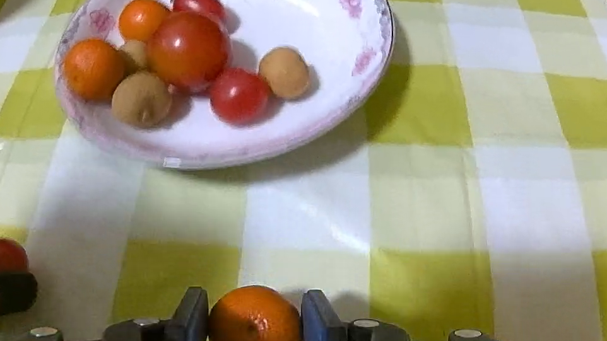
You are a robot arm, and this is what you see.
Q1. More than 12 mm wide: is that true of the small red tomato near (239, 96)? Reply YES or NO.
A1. YES

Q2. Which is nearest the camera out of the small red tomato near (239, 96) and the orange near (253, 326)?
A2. Going with the orange.

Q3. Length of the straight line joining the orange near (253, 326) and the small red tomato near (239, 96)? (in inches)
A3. Approximately 4.8 in.

